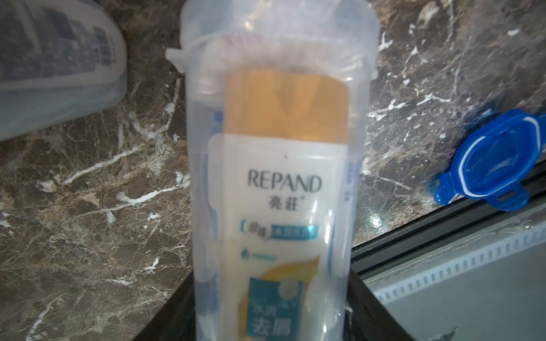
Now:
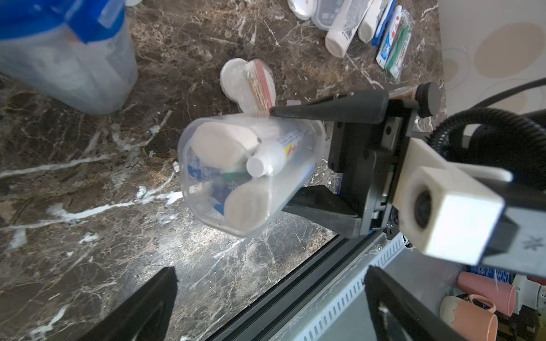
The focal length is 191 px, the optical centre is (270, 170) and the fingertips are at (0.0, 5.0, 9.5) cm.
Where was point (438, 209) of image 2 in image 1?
out of view
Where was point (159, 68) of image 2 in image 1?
[146, 17]
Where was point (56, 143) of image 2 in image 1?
[95, 143]
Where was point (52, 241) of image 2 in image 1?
[130, 218]
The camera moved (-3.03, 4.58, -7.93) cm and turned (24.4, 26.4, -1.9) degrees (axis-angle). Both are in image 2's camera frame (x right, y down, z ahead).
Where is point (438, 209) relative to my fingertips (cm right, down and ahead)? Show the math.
Same point in image 1: out of view, so can't triangulate
Depth by eye ≈ 8.2 cm
Right of the camera ≈ 7.2 cm
Down from the camera ≈ 1.5 cm
From the fingertips = (right, down, depth) - fingertips = (7.2, 1.5, 8.2) - (0.0, 5.0, 9.5) = (7.2, -3.5, -1.3) cm
Between the fingers? no
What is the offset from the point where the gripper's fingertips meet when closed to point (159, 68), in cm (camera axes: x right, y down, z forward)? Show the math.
Same point in image 1: (146, 17)
Lens distortion: small
Without the rotation = (146, 17) rotated by (-24.4, -26.4, 1.9) degrees = (32, 76)
Shift in x = 32 - 159 = -127 px
Pixels from centre = 32 - 270 = -238 px
Depth = (focal length * move right - pixels from centre * move ahead) / shift = (191 * (-3.03) - (-238) * (-7.93)) / (-127) = (-578.73 - 1887.34) / (-127) = -2466.07 / (-127) = 19.4 cm
Right of the camera ≈ -11.2 cm
Down from the camera ≈ -9.7 cm
From the fingertips = (right, down, depth) - fingertips = (-11.2, -9.7, 19.4) - (0.0, 5.0, 9.5) = (-11.2, -14.7, 9.9) cm
Between the fingers? no
